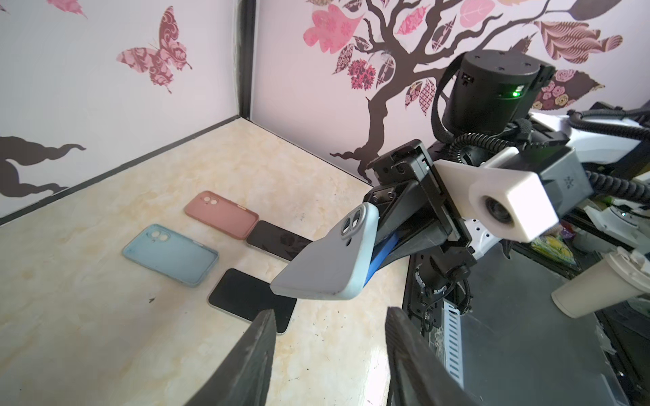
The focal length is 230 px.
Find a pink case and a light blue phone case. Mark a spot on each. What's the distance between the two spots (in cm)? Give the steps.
Pink case: at (217, 212), depth ≈ 52.6 cm
Light blue phone case: at (168, 252), depth ≈ 43.3 cm
Offset across the image ≈ 8.2 cm
Depth offset = 52.6 - 43.3 = 9.3 cm
Straight-line distance = √(offset across the image² + depth offset²) = √(8.2² + 9.3²) = 12.4 cm
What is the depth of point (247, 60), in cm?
79.2
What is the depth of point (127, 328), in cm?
34.1
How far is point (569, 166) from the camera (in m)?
0.12
